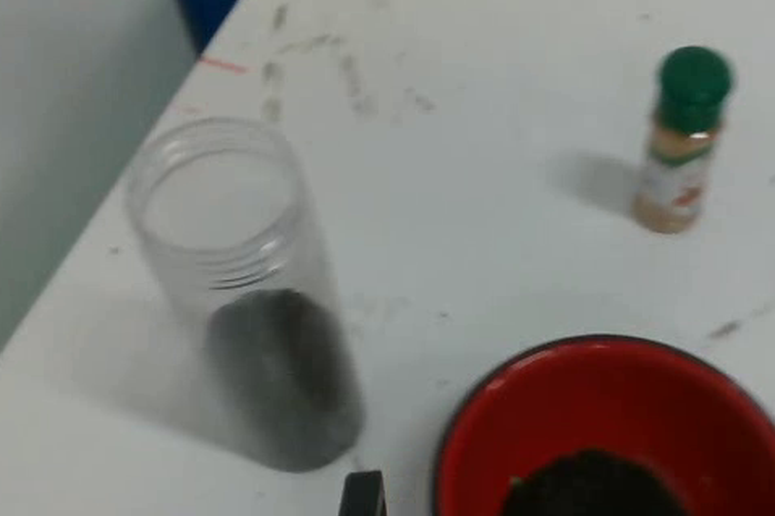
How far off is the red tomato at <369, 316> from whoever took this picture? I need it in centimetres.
There isn't a red tomato in this view.
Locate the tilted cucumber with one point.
This image doesn't seem to have a tilted cucumber in it.
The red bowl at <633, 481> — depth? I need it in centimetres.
45.4 cm
